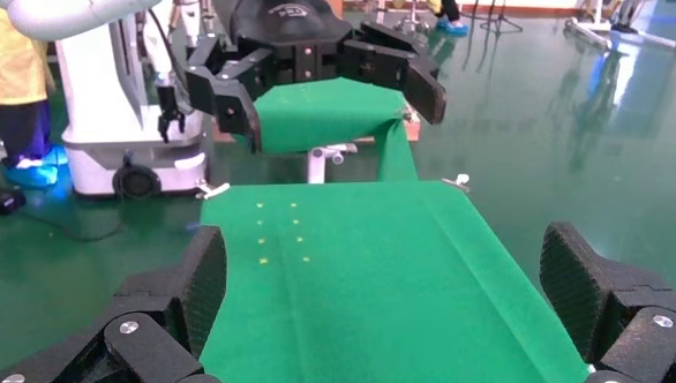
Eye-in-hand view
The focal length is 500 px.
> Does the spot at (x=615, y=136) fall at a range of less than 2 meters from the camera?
no
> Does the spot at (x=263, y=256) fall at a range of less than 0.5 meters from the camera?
no
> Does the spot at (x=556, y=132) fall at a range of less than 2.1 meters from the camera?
no
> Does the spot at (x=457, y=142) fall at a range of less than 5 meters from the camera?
yes
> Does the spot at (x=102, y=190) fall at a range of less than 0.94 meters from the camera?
no
